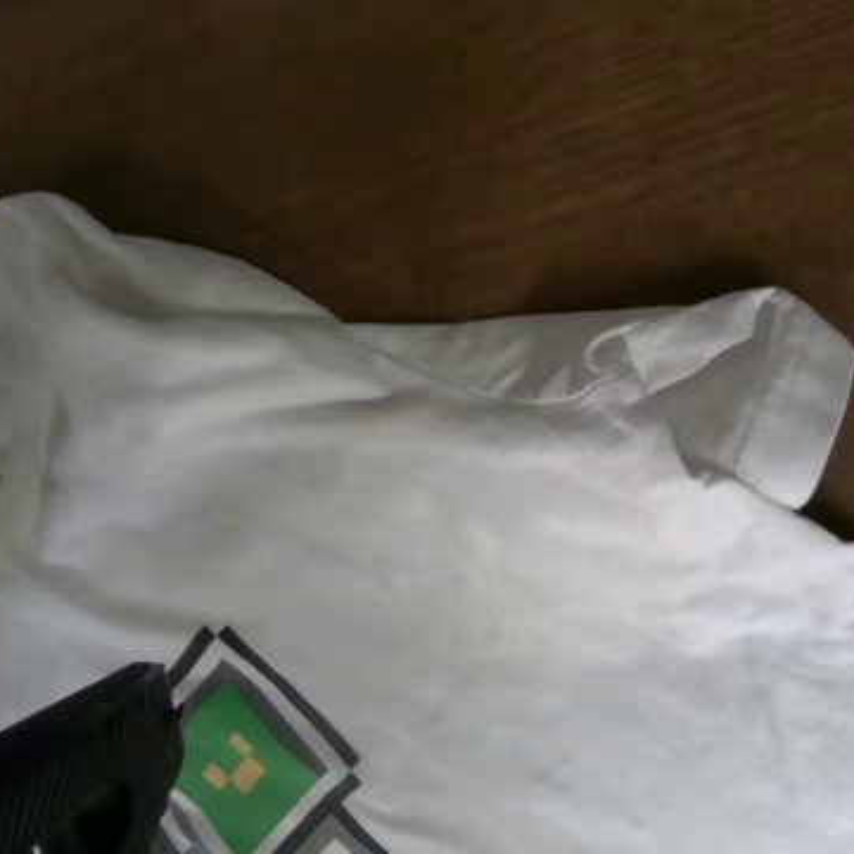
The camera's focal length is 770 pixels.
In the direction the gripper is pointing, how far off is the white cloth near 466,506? 15.0 centimeters
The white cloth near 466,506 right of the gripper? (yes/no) no
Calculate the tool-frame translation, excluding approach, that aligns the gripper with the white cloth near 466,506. left by 2.4 centimeters, then down by 6.0 centimeters
